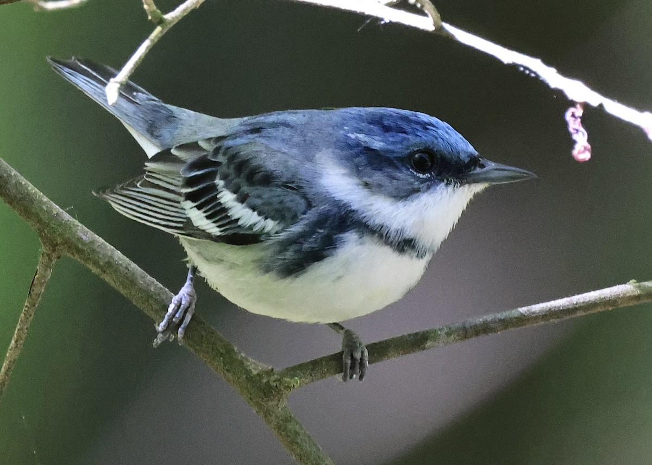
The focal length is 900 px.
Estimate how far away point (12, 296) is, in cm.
27.7
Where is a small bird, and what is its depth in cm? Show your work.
Position in the image: (296, 201)
Opposite edges: (104, 191), (531, 175)
Span in the image = sqrt((531 - 104)^2 + (191 - 175)^2) = 427 px
True span ≈ 9.0 cm
Distance = focal length * true span / span in the image = 900 * 9.0 / 427 = 19.0 cm
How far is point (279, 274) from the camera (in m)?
0.183
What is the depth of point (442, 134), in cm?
18.2
